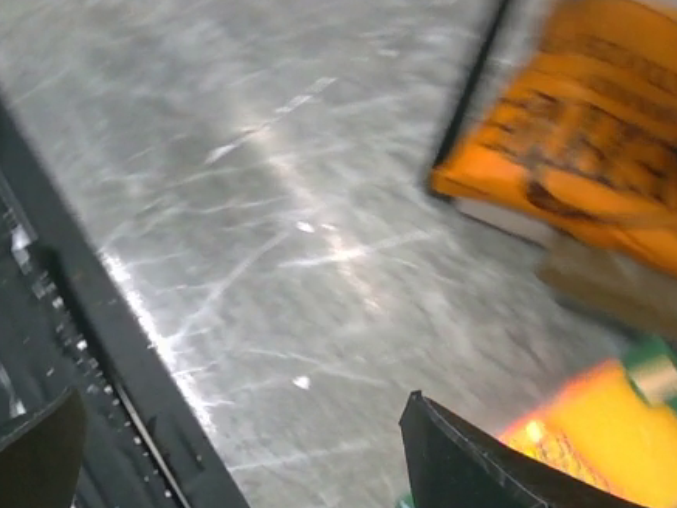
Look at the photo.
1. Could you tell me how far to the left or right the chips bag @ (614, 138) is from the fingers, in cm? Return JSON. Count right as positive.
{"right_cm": 18.9}
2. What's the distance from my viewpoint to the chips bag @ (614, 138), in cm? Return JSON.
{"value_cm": 31.8}
